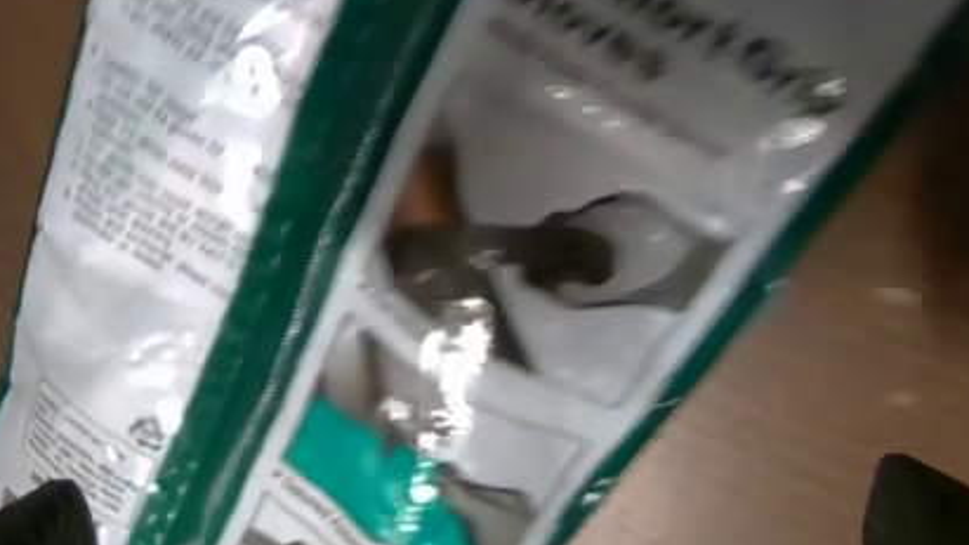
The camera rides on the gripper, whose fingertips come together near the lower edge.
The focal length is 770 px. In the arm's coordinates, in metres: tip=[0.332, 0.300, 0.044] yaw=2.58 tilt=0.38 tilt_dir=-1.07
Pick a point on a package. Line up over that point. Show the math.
Package: pixel (498, 74)
Where the gripper would land: (539, 405)
Gap right in the picture ≈ -0.006 m
Gap up in the picture ≈ 0.055 m
Picture right, in the arm's axes = (cos(yaw), sin(yaw)) = (cos(2.58), sin(2.58)) = (-0.846, 0.533)
Picture up, in the arm's axes = (-sin(yaw), cos(yaw)) = (-0.533, -0.846)
Move = gap right × picture right + gap up × picture up = -0.006 × (-0.846, 0.533) + 0.055 × (-0.533, -0.846) = (-0.024, -0.050) m
Target = tip + move = (0.332, 0.300) + (-0.024, -0.050) = (0.308, 0.250) m
Distance to move = √((-0.024)² + (-0.050)²) = 0.055 m
Lined up already (within 0.02 m)? 0.055 ≥ 0.02, so no
